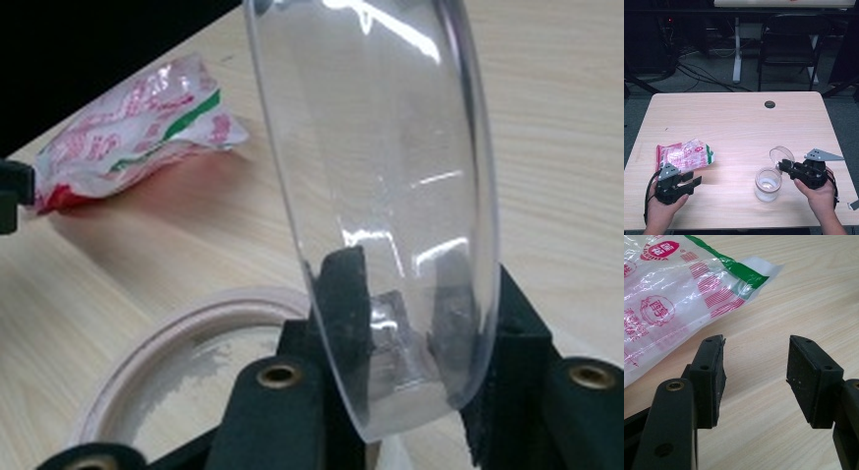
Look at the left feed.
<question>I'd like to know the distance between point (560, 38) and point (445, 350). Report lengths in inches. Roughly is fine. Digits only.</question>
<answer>15</answer>
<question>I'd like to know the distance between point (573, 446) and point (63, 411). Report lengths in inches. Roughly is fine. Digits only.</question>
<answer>11</answer>
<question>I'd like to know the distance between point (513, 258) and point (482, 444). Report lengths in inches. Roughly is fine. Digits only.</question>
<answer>7</answer>
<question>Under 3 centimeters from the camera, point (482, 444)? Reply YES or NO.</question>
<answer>NO</answer>
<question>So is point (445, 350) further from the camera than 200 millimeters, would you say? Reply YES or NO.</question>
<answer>NO</answer>
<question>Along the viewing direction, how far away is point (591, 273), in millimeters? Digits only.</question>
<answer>229</answer>
